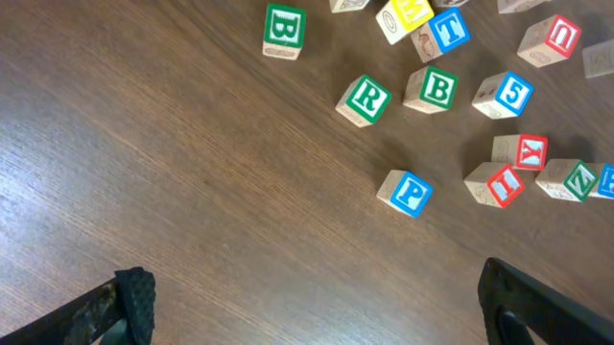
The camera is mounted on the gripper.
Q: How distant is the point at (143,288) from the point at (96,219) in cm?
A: 21.2 cm
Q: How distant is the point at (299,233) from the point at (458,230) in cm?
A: 15.8 cm
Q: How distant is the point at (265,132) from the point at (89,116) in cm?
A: 14.1 cm
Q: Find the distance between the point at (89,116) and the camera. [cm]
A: 24.9 cm
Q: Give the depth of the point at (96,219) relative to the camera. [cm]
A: 25.4 cm
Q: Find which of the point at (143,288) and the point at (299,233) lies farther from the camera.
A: the point at (299,233)
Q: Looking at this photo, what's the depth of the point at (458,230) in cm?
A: 30.7 cm
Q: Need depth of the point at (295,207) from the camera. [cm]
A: 28.0 cm
